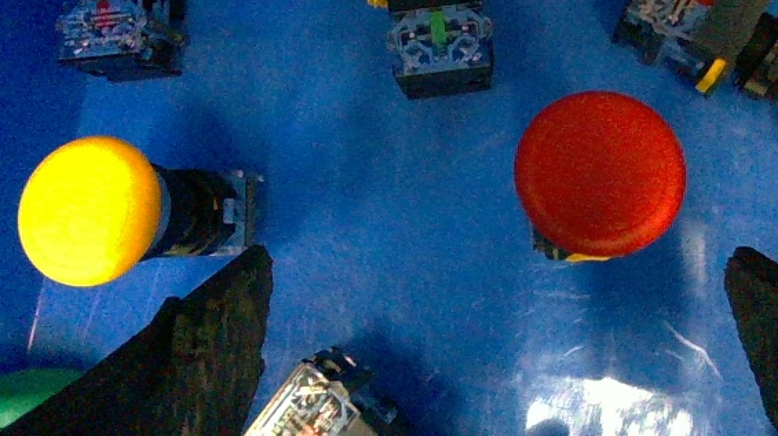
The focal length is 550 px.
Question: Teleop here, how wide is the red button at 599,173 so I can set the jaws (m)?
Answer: roughly 0.036 meters

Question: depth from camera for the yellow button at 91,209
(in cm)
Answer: The yellow button at 91,209 sits about 13.0 centimeters away.

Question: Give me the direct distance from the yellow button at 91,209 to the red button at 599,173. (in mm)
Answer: About 118 millimeters apart.

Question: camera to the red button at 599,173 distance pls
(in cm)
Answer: Approximately 11.6 centimeters.

